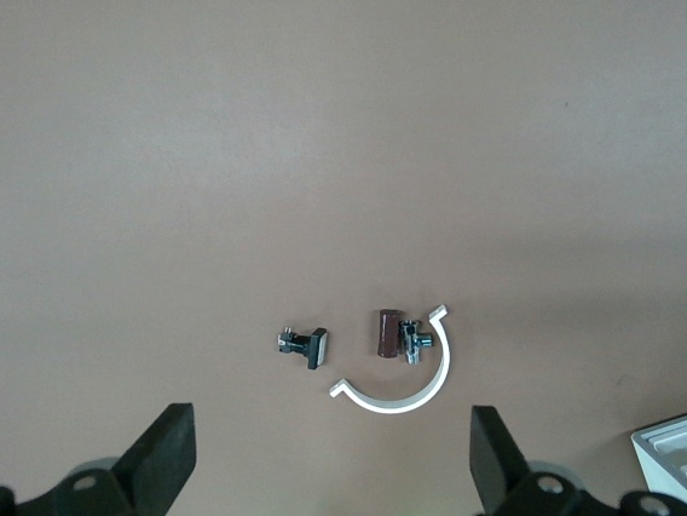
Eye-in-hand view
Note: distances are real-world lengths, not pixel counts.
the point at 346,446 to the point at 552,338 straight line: 0.330 m.
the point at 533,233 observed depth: 0.612 m.
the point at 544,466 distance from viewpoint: 0.664 m.
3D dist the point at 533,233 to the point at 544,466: 0.341 m.
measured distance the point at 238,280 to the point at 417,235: 0.255 m.
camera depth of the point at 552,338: 0.633 m.
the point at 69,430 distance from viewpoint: 0.718 m.
